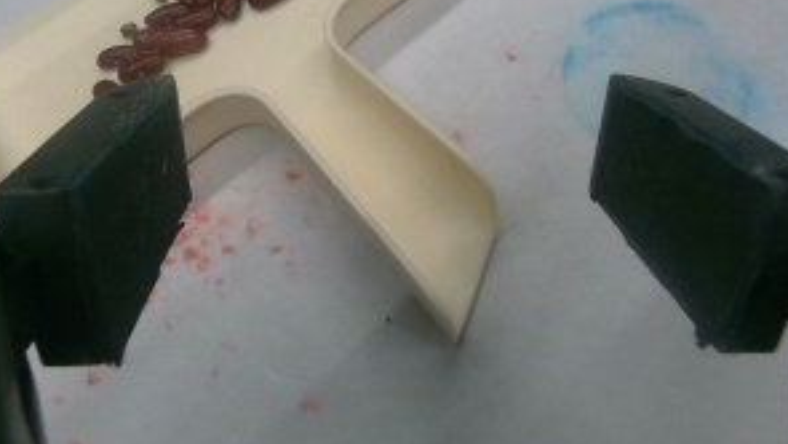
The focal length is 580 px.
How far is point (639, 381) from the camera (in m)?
0.119
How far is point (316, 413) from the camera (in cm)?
12.9
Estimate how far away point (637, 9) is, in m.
0.162
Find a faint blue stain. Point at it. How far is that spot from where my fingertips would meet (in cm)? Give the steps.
Where the fingertips would meet: at (386, 125), depth ≈ 10.8 cm
Faint blue stain: at (645, 38), depth ≈ 15.8 cm
Ahead = object depth - fingertip depth = 15.8 - 10.8 = 5.0 cm
Right of the fingertips ≈ 7.3 cm
Down from the fingertips ≈ -2.6 cm
Total distance = √(ahead² + right² + down²) = √(5.0² + 7.3² + (-2.6)²) = 9.2 cm
